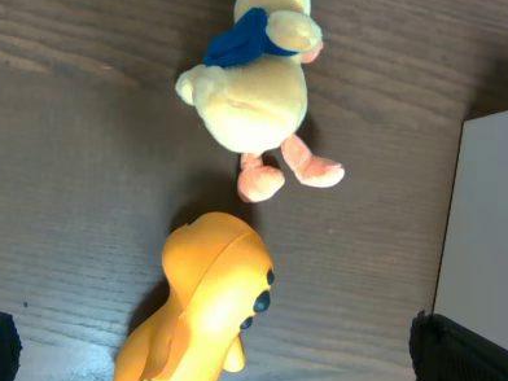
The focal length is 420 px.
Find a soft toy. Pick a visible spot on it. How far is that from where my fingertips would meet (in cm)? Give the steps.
Where the fingertips would meet: pixel (206, 336), depth ~ 9.5 cm
Soft toy: pixel (242, 88), depth ~ 23.5 cm
Forward = object depth - fingertip depth = 23.5 - 9.5 = 14.0 cm
Right of the fingertips ~ 1.9 cm
Down from the fingertips ~ -8.9 cm
Distance = sqrt(forward**2 + right**2 + down**2) = sqrt(14.0**2 + 1.9**2 + (-8.9)**2) = 16.7 cm
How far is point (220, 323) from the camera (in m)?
0.225
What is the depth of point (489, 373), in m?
0.066
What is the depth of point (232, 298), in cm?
22.5
